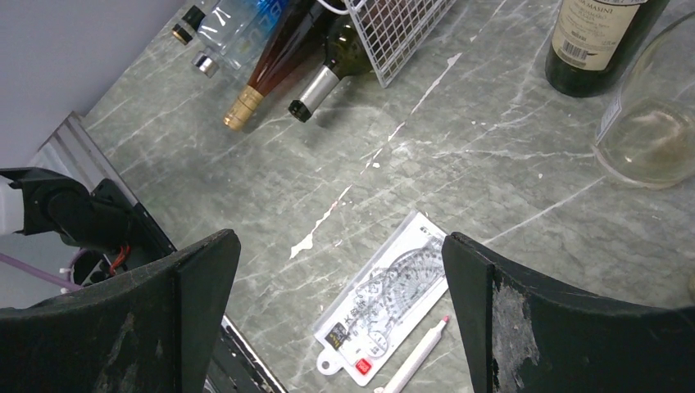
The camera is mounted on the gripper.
Input: Sideways direction to move the gripper toward the cork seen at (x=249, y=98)?
Output: left
Input: If we drive the gripper forward 50 cm, do the fingertips go past the point where they'd be even with the cork? (yes/no)
Output: yes
Input: Can you tell me whether moving the gripper 70 cm forward would bring its fingertips beyond the dark green wine bottle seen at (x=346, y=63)? (yes/no)
Output: yes
